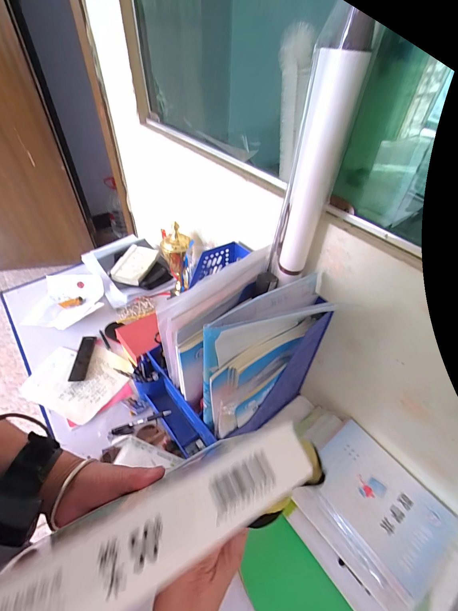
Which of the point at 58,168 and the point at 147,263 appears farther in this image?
the point at 58,168

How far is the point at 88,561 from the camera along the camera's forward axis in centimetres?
12.3

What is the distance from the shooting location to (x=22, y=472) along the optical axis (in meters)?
0.279

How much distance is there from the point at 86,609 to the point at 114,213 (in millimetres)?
2003

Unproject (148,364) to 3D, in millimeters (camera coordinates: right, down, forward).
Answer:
(-186, 135, 646)

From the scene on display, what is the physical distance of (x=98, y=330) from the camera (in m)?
0.783

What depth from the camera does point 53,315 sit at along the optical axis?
0.823m

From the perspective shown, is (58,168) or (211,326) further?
(58,168)

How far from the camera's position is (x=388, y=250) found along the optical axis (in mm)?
377

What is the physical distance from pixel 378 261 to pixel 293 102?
24.4 centimetres

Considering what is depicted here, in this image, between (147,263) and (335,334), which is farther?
(147,263)

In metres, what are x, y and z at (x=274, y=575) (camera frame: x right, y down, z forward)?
(0.073, 0.435, 0.453)

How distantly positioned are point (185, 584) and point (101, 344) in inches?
25.20

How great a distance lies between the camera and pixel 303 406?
0.658m

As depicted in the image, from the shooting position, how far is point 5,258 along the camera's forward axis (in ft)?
5.395

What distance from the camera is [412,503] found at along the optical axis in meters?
0.468

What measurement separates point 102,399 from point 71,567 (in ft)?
1.920

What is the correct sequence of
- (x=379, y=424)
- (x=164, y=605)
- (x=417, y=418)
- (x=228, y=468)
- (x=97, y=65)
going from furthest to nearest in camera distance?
(x=97, y=65) → (x=379, y=424) → (x=417, y=418) → (x=164, y=605) → (x=228, y=468)

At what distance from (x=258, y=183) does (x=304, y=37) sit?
21.1 cm

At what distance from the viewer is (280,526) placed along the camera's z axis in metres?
0.492

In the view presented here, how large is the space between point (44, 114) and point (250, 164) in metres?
1.151

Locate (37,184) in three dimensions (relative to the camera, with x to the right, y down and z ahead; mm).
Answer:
(-967, -608, 1419)

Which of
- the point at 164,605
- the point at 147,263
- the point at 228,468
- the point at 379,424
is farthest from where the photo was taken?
the point at 147,263
